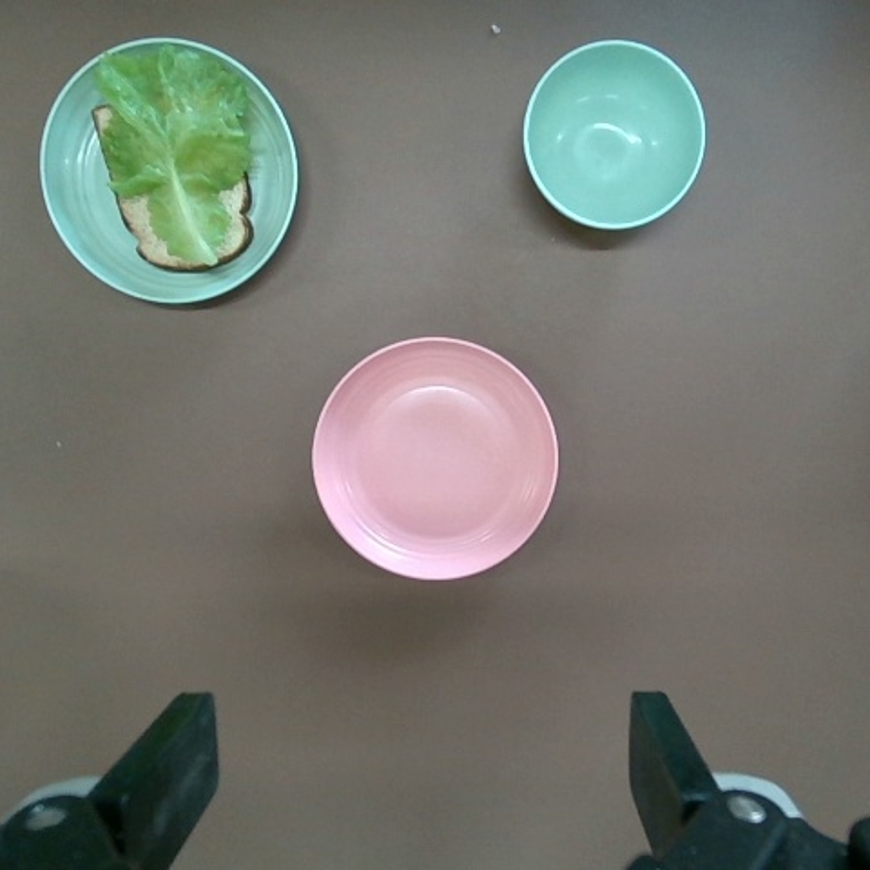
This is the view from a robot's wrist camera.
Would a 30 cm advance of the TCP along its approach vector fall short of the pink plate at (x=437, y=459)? yep
